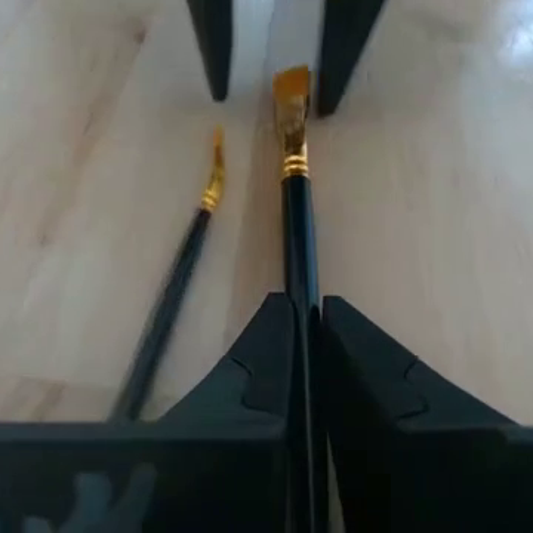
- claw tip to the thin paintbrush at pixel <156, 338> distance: 3.6 centimetres
